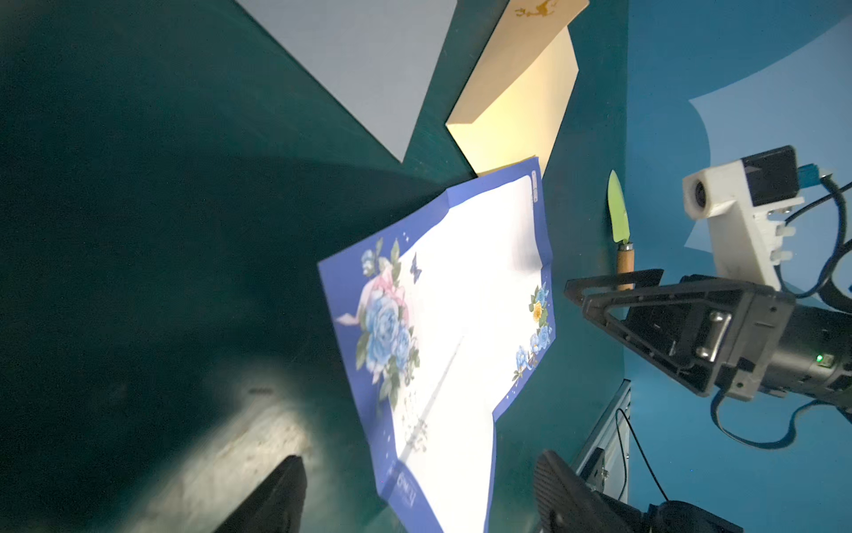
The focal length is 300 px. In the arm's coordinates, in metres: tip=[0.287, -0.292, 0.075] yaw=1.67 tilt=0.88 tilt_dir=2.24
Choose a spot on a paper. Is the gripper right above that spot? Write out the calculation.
Paper: pixel (439, 296)
Spot straight below the gripper: (327, 399)
Error right in the picture ≈ 0.071 m
Error up in the picture ≈ 0.040 m
Picture right, in the arm's axes = (cos(yaw), sin(yaw)) = (cos(1.67), sin(1.67)) = (-0.099, 0.995)
Picture up, in the arm's axes = (-sin(yaw), cos(yaw)) = (-0.995, -0.099)
Move = error right × picture right + error up × picture up = 0.071 × (-0.099, 0.995) + 0.040 × (-0.995, -0.099) = (-0.047, 0.067) m
Goal = tip + move = (0.287, -0.292) + (-0.047, 0.067) = (0.240, -0.225) m
Distance to move = √((-0.047)² + 0.067²) = 0.082 m
Lined up (within 0.02 m)? 0.082 ≥ 0.02, so no
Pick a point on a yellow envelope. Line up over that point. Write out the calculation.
Yellow envelope: pixel (504, 121)
Spot straight below the gripper: (327, 399)
Error right in the picture ≈ 0.140 m
Error up in the picture ≈ 0.160 m
Picture right, in the arm's axes = (cos(yaw), sin(yaw)) = (cos(1.67), sin(1.67)) = (-0.099, 0.995)
Picture up, in the arm's axes = (-sin(yaw), cos(yaw)) = (-0.995, -0.099)
Move = error right × picture right + error up × picture up = 0.140 × (-0.099, 0.995) + 0.160 × (-0.995, -0.099) = (-0.173, 0.123) m
Goal = tip + move = (0.287, -0.292) + (-0.173, 0.123) = (0.114, -0.169) m
Distance to move = √((-0.173)² + 0.123²) = 0.212 m
Lined up before the move (within 0.02 m)? 0.212 ≥ 0.02, so no
